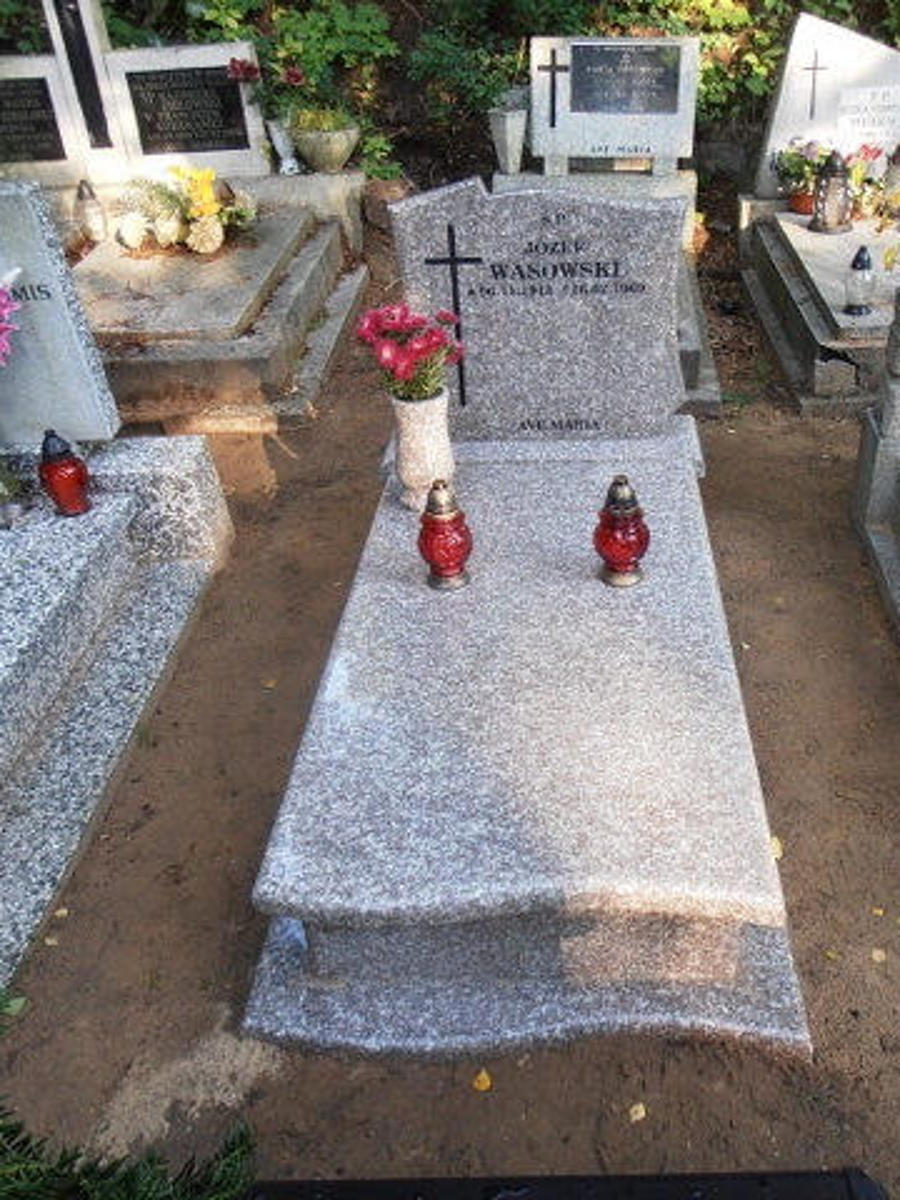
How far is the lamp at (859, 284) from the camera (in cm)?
361.2
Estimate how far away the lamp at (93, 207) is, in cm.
470.5
